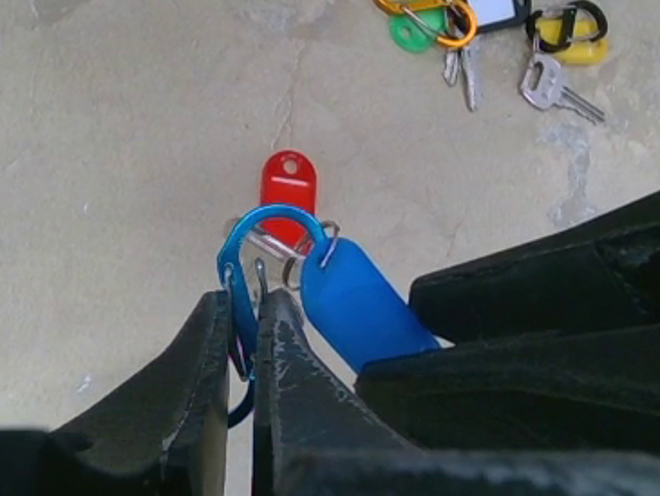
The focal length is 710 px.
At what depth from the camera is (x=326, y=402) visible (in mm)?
89

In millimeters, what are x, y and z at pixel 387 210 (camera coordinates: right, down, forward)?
(24, -16, 293)

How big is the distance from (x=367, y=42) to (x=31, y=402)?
190 mm

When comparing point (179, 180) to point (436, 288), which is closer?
point (436, 288)

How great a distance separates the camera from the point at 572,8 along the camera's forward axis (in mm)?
340

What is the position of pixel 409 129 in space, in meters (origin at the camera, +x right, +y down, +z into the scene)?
(0.034, -0.051, 0.300)

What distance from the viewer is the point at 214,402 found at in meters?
0.09

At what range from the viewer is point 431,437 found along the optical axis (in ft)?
0.45

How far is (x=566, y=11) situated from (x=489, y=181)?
0.320 feet

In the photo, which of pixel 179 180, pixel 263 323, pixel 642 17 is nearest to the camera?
pixel 263 323

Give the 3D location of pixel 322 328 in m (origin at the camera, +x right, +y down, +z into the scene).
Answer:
(-0.002, 0.016, 0.143)

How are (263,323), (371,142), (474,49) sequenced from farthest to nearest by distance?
(474,49), (371,142), (263,323)

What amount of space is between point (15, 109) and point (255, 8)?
0.10m

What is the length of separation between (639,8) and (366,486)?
1.310 ft

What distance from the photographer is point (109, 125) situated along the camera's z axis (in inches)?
9.55

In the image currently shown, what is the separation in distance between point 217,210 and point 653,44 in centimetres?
26.0

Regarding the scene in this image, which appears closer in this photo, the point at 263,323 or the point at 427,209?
the point at 263,323

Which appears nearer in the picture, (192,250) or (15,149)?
(15,149)

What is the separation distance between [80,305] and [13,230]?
0.03m

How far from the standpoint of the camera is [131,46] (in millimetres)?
248

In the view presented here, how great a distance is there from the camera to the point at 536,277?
137 mm

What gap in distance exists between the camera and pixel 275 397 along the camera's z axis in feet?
0.29

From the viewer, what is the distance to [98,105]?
0.24 meters
